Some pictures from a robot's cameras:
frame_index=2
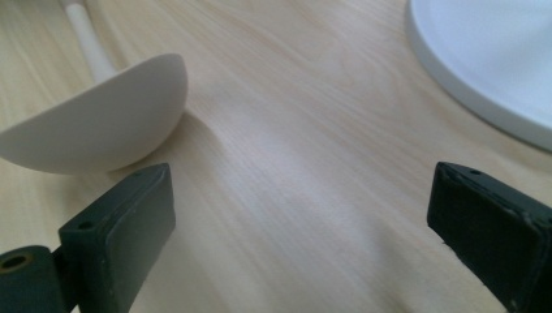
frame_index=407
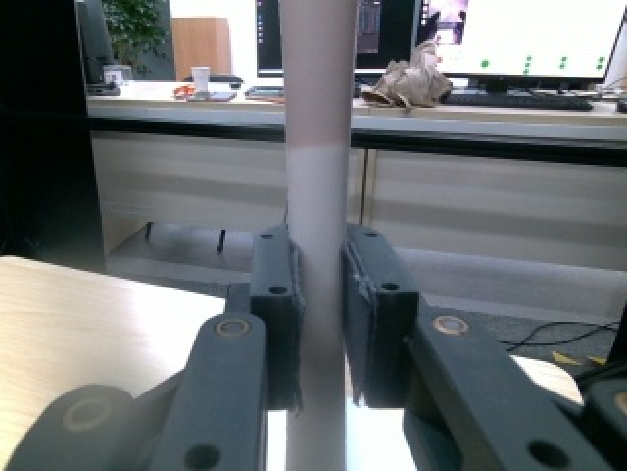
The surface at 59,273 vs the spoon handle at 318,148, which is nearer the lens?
For the surface at 59,273 versus the spoon handle at 318,148, closer to the camera is the spoon handle at 318,148.

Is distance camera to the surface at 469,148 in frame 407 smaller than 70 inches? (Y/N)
Y

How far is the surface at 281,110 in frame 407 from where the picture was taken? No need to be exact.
The camera is separated from the surface at 281,110 in frame 407 by 56 inches.

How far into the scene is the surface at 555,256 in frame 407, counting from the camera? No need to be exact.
The picture puts the surface at 555,256 in frame 407 at a depth of 58 inches.

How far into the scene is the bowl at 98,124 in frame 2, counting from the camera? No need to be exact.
Seen from the camera, the bowl at 98,124 in frame 2 lies at a depth of 4 inches.

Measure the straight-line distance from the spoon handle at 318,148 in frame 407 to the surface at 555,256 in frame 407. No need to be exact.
Straight-line distance, the spoon handle at 318,148 in frame 407 to the surface at 555,256 in frame 407: 63 inches.

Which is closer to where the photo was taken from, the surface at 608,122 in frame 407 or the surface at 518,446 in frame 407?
For the surface at 608,122 in frame 407 versus the surface at 518,446 in frame 407, closer to the camera is the surface at 518,446 in frame 407.

